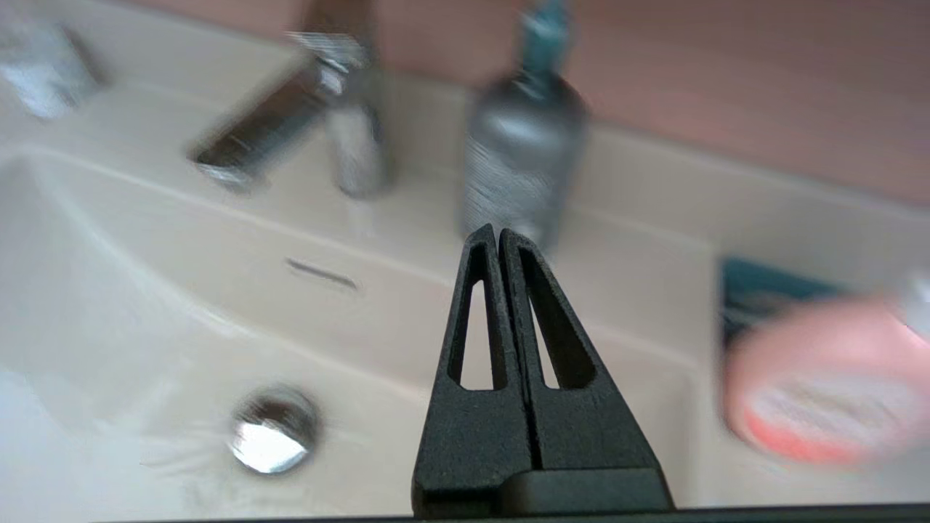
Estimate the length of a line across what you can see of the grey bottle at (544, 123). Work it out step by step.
Real size ≈ 6.9 cm
Endpoints: (473, 110), (585, 131)
Size in the image = √((585 − 473)² + (131 − 110)²) = 114 px
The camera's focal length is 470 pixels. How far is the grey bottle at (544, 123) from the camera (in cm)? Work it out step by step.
Depth = focal length × real size ÷ size in the image = 470 × 6.9 ÷ 114 = 28.4 cm
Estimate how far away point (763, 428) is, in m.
0.315
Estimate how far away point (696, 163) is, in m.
0.327
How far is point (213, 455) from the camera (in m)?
0.373
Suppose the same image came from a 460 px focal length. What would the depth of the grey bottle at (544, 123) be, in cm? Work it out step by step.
Depth = focal length × real size ÷ size in the image = 460 × 6.9 ÷ 114 = 27.8 cm
